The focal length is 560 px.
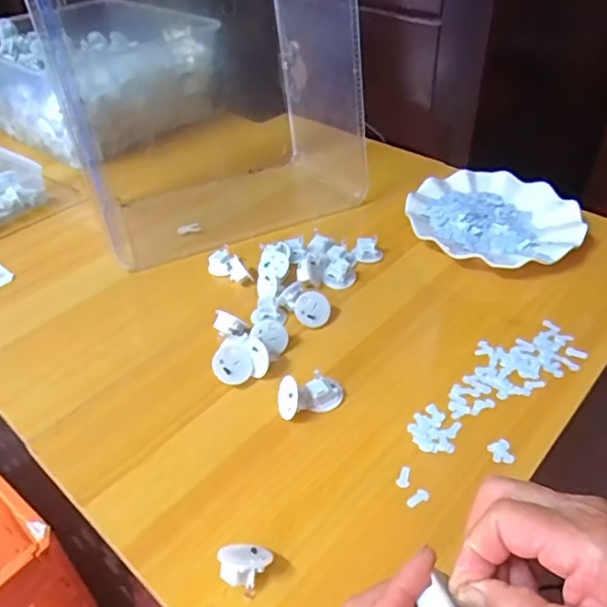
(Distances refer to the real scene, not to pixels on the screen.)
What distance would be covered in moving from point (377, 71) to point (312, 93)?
176mm

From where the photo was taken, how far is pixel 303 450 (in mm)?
419

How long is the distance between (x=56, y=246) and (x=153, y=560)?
0.419 meters

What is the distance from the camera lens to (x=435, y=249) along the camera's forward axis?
1.956ft

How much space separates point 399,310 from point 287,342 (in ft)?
0.388

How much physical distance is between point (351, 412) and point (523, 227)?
12.87 inches

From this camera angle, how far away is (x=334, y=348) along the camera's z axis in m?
0.489

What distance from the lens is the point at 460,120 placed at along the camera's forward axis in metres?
0.760

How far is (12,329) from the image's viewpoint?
1.741ft

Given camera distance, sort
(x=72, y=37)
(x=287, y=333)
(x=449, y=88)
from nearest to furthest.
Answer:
(x=287, y=333)
(x=449, y=88)
(x=72, y=37)

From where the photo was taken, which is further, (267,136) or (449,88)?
(267,136)

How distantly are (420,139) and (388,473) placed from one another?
55.8cm

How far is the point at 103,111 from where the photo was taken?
76.8cm

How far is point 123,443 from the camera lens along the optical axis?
1.390 ft

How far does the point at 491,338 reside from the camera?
1.675 feet

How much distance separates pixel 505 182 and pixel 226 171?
0.423 metres

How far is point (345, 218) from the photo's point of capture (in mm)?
662

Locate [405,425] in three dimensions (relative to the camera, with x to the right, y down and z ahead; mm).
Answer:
(78, 94, 429)

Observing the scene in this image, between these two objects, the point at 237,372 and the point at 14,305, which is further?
the point at 14,305

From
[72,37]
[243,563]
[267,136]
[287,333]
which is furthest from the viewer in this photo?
[72,37]

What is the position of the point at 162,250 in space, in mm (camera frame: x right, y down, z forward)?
(-158, -59, 630)

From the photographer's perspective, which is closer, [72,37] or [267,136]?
[267,136]

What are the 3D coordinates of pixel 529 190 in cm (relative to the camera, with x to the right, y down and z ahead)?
(27.0, -13.5, 67.0)
